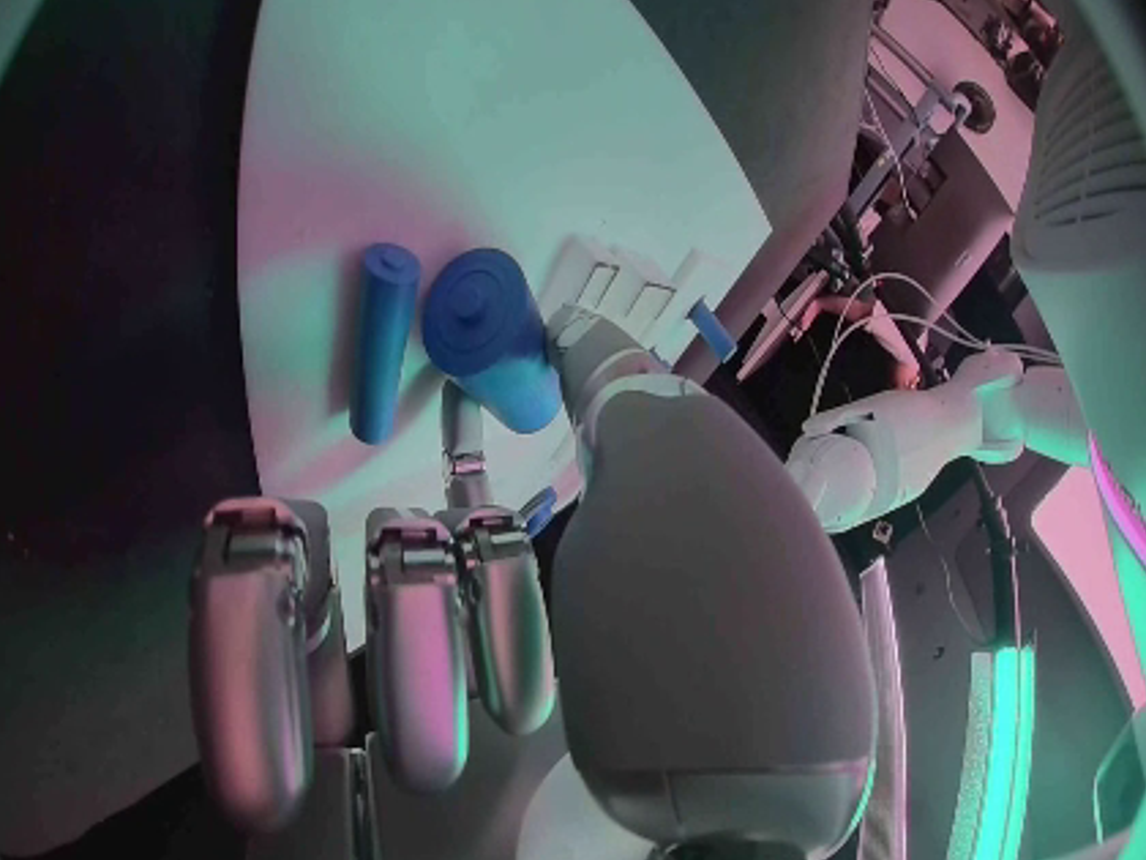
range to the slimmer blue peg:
0.084m
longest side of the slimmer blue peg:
0.050m
